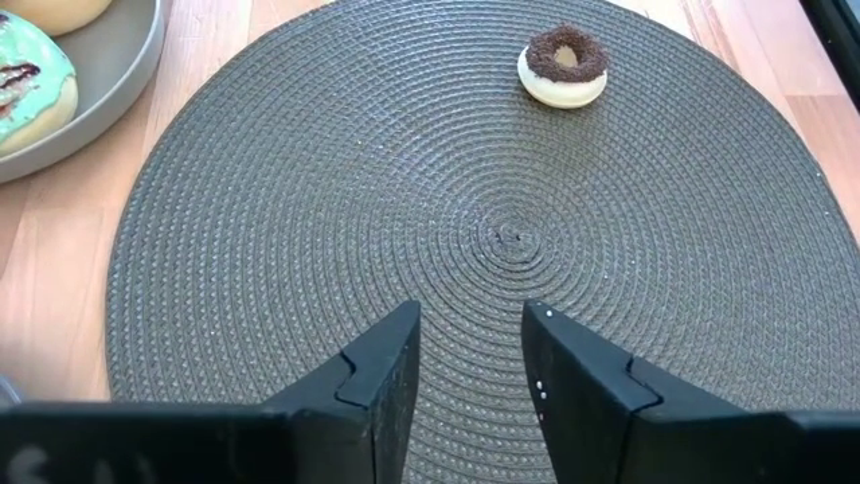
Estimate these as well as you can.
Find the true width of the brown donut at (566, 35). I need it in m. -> Somewhere near 0.044 metres.
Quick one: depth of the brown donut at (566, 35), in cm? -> 24.0 centimetres or so.
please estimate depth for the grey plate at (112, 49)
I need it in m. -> About 0.236 metres from the camera.
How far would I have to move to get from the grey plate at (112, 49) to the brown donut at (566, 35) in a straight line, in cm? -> About 25.0 centimetres.
